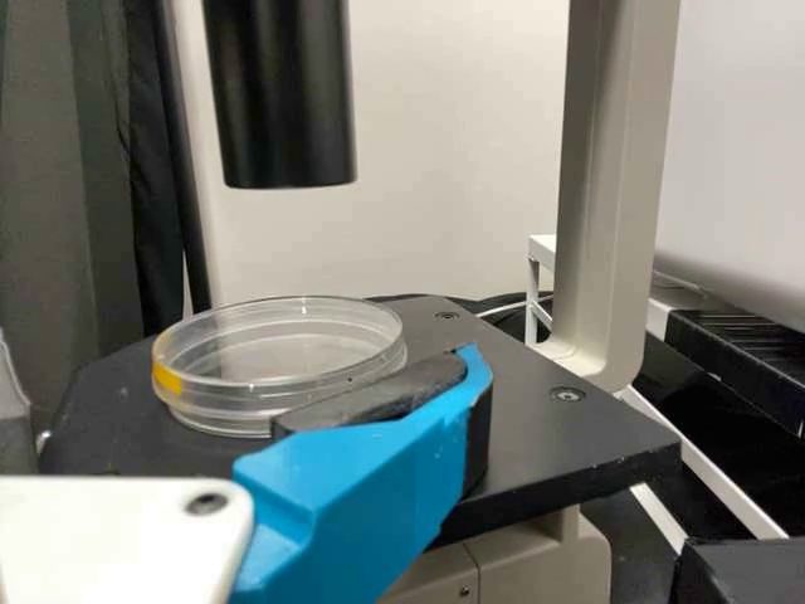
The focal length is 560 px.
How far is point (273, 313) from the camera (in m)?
0.243
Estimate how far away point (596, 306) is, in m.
0.239
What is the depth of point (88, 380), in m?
0.223
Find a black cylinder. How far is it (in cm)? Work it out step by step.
Position in the image: (283, 101)
Edges: (214, 96), (351, 90)
Span in pixels = √((351 - 214)² + (96 - 90)²) = 137 px
Actual span ≈ 4.2 cm
Depth = focal length × actual span / span in pixels = 560 × 4.2 / 137 = 17.2 cm
